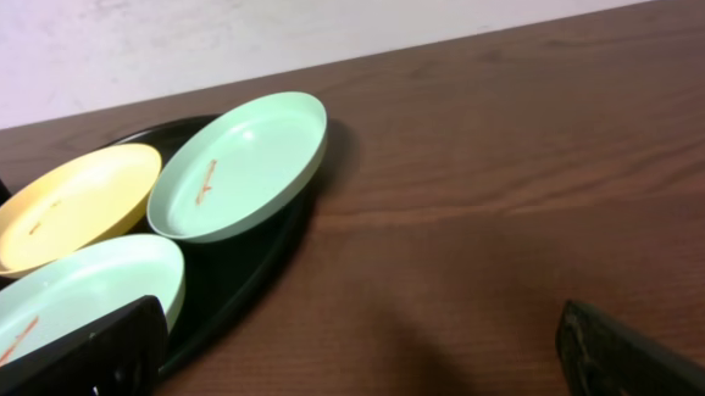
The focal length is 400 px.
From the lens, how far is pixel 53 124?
662 mm

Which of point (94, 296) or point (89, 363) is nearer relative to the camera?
point (89, 363)

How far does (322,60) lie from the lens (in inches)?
22.59

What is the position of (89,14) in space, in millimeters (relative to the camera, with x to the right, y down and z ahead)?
(-376, -263, 558)

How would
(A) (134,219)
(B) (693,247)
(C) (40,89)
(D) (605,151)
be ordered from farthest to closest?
(C) (40,89), (A) (134,219), (D) (605,151), (B) (693,247)

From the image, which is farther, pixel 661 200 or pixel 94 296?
pixel 94 296

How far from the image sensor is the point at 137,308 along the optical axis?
0.275 feet

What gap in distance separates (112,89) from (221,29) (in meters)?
0.227

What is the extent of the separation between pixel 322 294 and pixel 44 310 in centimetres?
22.6

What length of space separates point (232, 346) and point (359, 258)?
10.1 cm

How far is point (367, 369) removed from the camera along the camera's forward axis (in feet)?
0.729

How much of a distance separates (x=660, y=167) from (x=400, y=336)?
0.222m

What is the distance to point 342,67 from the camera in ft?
1.802

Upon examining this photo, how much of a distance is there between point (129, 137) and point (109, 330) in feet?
1.590

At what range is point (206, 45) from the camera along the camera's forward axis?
1.884ft

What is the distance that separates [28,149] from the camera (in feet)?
1.969

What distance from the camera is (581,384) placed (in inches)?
3.28

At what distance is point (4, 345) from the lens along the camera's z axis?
293mm

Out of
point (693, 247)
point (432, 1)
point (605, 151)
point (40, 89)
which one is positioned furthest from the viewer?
point (40, 89)

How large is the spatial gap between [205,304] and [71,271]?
13.9 cm

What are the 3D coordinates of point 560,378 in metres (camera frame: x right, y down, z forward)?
(0.103, 0.089, 0.194)

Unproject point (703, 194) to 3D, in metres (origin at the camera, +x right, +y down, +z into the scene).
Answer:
(0.228, -0.002, 0.253)

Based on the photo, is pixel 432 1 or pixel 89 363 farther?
pixel 432 1
